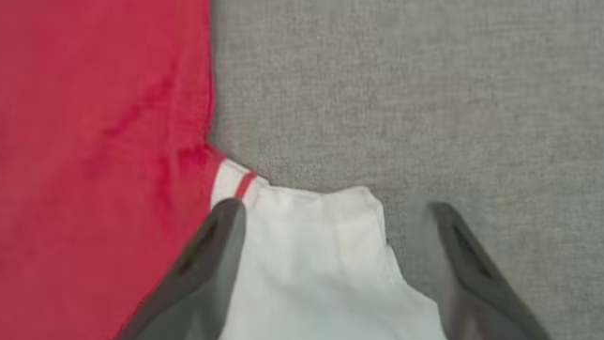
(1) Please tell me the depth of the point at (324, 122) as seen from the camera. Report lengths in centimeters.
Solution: Close to 17.7 cm.
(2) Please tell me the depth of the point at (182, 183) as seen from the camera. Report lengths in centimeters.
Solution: Close to 18.3 cm.
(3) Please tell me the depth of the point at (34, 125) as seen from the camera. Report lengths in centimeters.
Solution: Close to 20.4 cm.
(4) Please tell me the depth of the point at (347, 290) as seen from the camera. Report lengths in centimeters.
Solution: Close to 16.7 cm.
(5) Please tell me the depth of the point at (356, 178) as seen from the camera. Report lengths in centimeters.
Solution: Close to 17.4 cm.
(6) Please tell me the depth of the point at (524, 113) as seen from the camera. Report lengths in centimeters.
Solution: Close to 16.2 cm.
